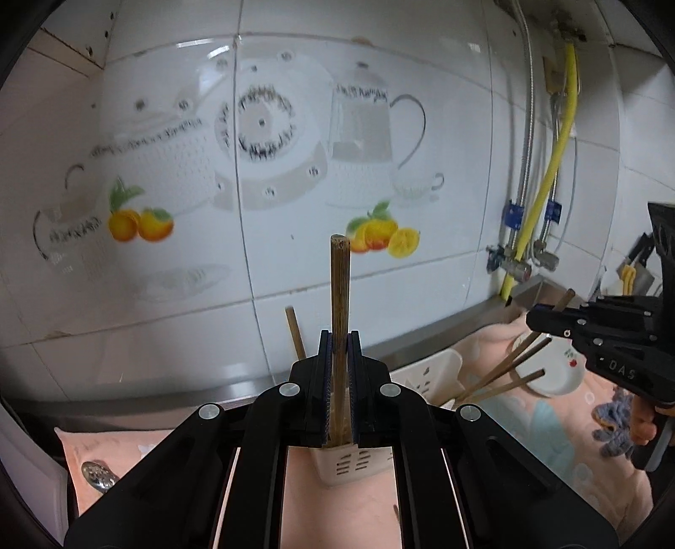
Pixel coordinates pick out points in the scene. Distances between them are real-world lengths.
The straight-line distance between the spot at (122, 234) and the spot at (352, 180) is 8.6in.
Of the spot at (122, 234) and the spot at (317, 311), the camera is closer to the spot at (122, 234).
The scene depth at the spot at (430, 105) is 9.2in.
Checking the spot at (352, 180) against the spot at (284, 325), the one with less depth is the spot at (352, 180).
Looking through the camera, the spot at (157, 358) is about 8.8in away.
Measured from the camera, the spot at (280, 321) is 10.7in away.
